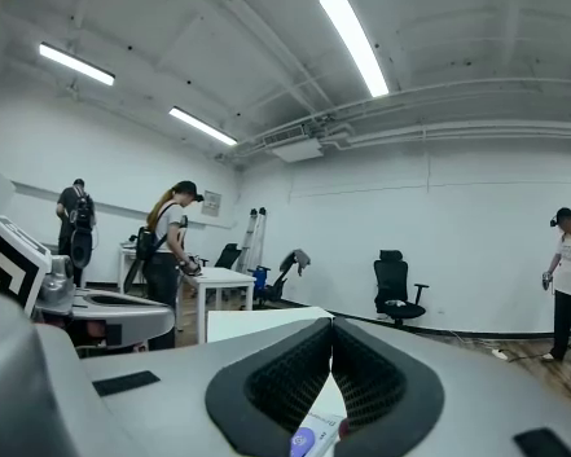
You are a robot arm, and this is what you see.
1. The spot at pixel 330,158 farther than the spot at pixel 473,97 by?
[1] 183 cm
[2] 263 cm
[1] 183 cm
2. Along the viewing direction, how far away is the spot at pixel 358,114?
[1] 27 cm
[2] 57 cm
[3] 119 cm
[4] 248 cm
[4] 248 cm
3. Depth reading at the spot at pixel 267,303?
[1] 325 cm
[2] 199 cm
[1] 325 cm
4. Which one is more in the foreground, the spot at pixel 408,137 or the spot at pixel 257,306?
[1] the spot at pixel 408,137
[2] the spot at pixel 257,306
[1] the spot at pixel 408,137
5. What's the straight distance from the spot at pixel 358,114 over to the spot at pixel 408,137?
[1] 86 cm
[2] 53 cm
[1] 86 cm
6. Please report the distance between the lens and the spot at pixel 491,113.
[1] 151 cm
[2] 269 cm
[1] 151 cm
7. In three-dimensional space, how far apart are the spot at pixel 330,158 and the spot at pixel 473,97?
[1] 244 cm
[2] 460 cm
[1] 244 cm
